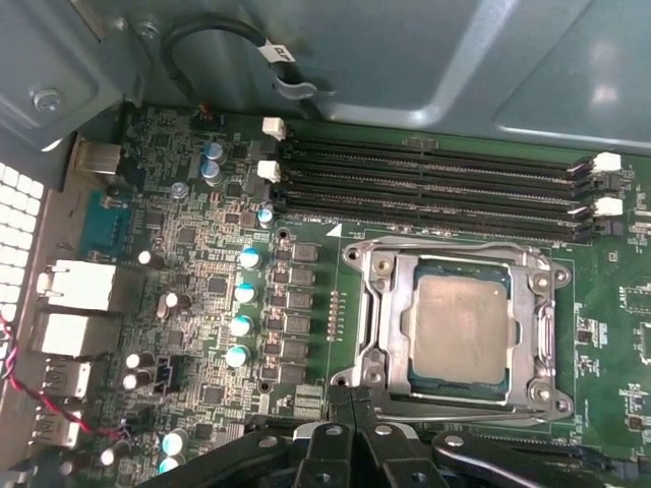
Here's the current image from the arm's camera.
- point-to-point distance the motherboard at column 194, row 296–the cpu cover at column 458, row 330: 11.3 cm.
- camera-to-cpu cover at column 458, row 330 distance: 16.8 cm.
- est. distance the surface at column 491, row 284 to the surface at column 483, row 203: 3.8 cm.
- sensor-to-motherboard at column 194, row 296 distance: 17.6 cm.
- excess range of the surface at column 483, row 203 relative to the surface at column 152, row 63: 3.0 cm.
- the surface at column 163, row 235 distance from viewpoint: 18.0 cm.
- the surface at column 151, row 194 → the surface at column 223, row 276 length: 5.1 cm.
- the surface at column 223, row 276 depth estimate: 17.8 cm.
